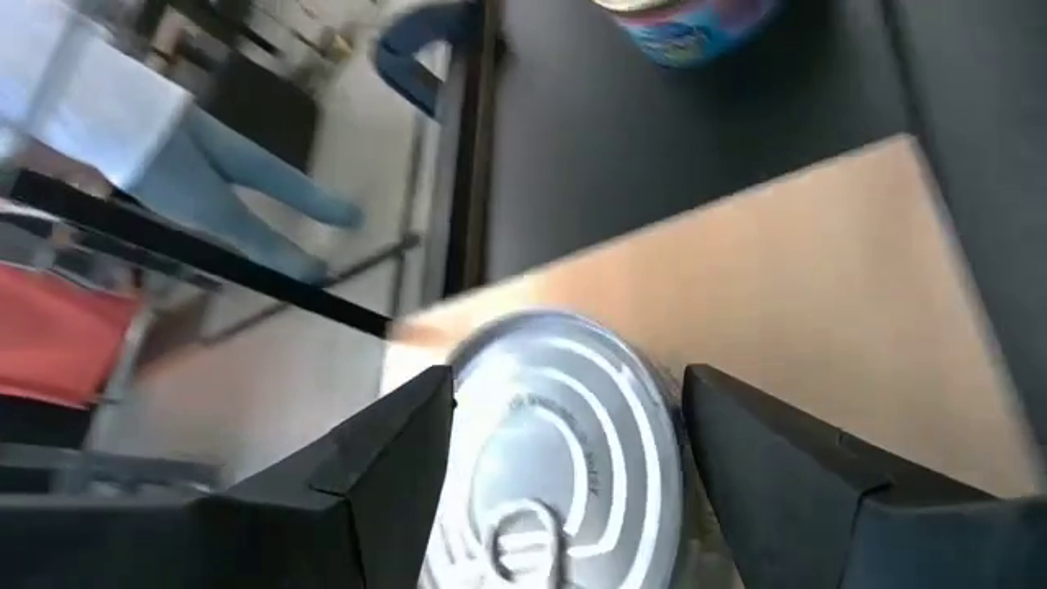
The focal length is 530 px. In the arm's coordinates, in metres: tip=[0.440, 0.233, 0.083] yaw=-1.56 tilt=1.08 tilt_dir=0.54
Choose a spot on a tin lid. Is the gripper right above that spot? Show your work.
Tin lid: at (561, 498)
Where the gripper would land: (585, 395)
Offset right in the picture ≈ -0.008 m
Offset up in the picture ≈ -0.020 m
Picture right, in the arm's axes = (cos(yaw), sin(yaw)) = (cos(-1.56), sin(-1.56)) = (0.011, -1.000)
Picture up, in the arm's axes = (-sin(yaw), cos(yaw)) = (1.000, 0.011)
Move = offset right * picture right + offset up * picture up = -0.008 * (0.011, -1.000) + (-0.020) * (1.000, 0.011) = (-0.020, 0.008) m
Target = tip + move = (0.440, 0.233) + (-0.020, 0.008) = (0.420, 0.241) m
Distance to move = sqrt((-0.020)^2 + 0.008^2) = 0.022 m
Lined up (within 0.02 m)? 0.022 >= 0.02, so no
